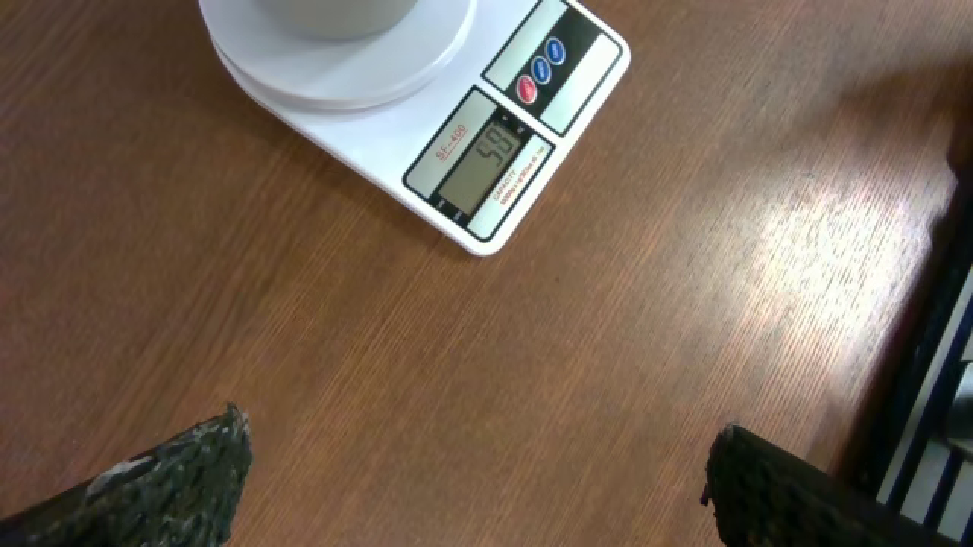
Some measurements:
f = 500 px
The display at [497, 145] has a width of 2cm.
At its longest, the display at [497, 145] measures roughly 5cm.
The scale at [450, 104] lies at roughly 26cm from the camera.
